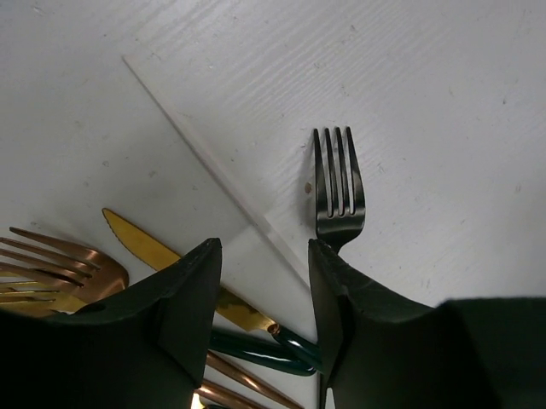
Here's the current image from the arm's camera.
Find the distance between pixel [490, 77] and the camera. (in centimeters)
17.8 cm

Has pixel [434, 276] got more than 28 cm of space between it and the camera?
no

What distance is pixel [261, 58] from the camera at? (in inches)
5.8 in

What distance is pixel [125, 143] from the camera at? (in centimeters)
14.8 cm

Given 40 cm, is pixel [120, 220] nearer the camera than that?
yes

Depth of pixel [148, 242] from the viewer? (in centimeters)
16.6 cm

